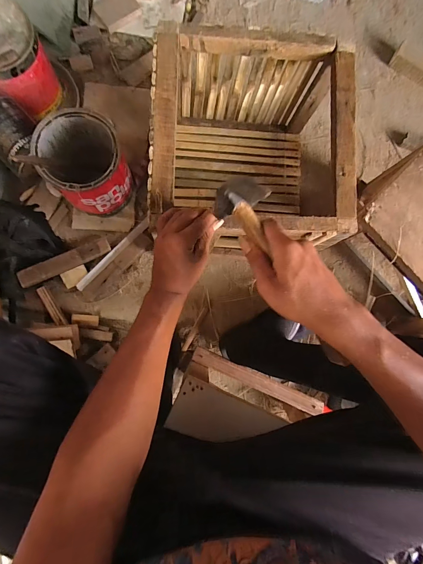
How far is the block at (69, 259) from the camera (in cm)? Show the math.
Edge pixels: (19, 282), (108, 242)
Actual size ≈ 21.1 cm
Apparent size = sqrt((108 - 19)^2 + (282 - 242)^2) = 98 px
Focal length ≈ 300 px
Distance from the camera = focal length * actual size / apparent size = 300 * 21.1 / 98 = 64.6 cm
